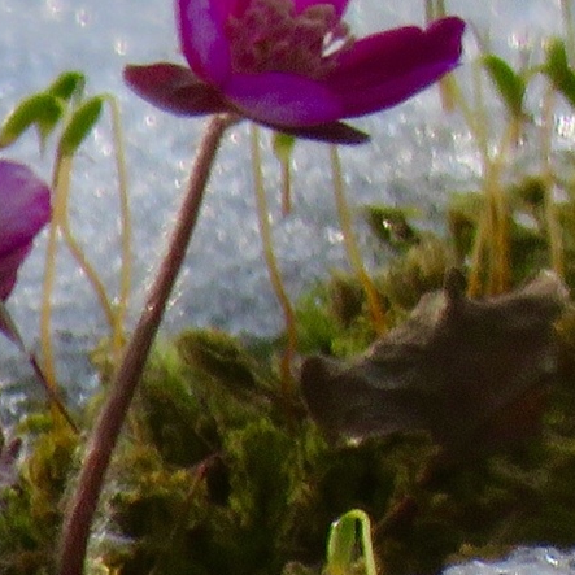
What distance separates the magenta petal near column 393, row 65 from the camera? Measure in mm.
184 millimeters
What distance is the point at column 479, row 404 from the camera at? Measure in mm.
203 millimeters
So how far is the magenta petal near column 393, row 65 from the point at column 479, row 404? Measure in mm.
33 millimeters
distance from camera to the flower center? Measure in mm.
187 millimeters
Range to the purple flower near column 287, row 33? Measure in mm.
187 millimeters
